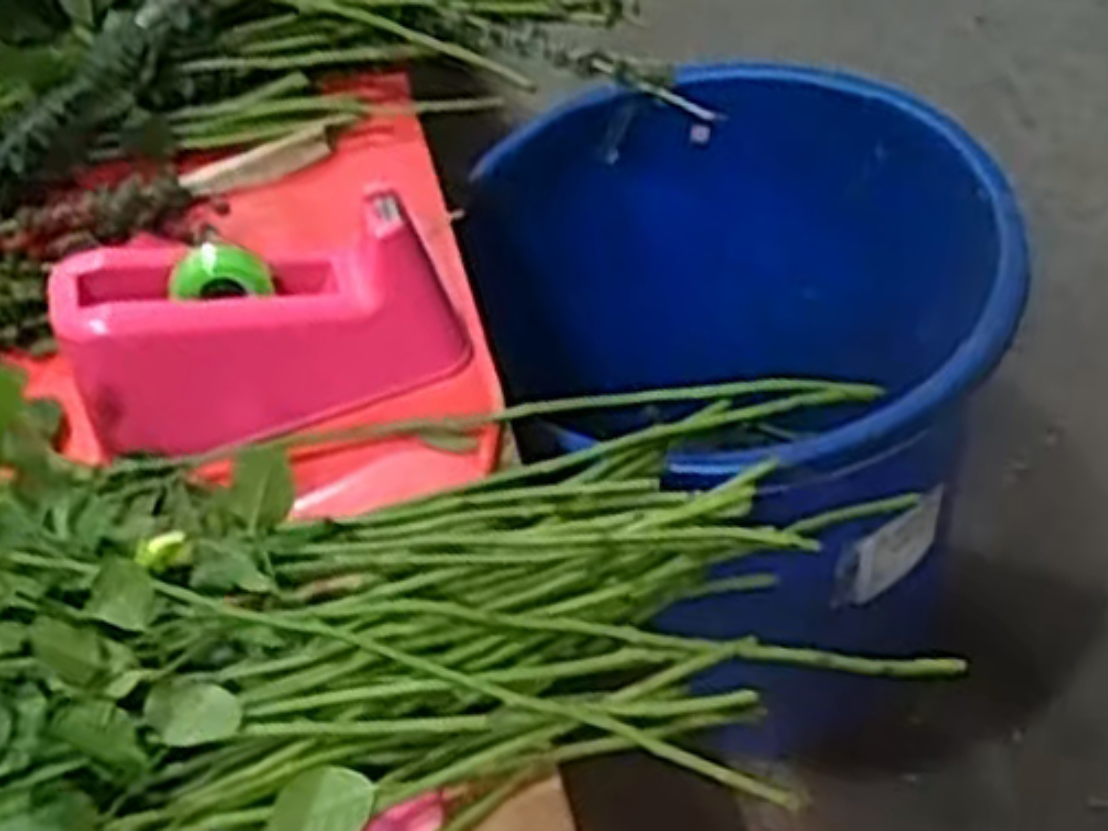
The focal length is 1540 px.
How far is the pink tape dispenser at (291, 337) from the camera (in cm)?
84.4
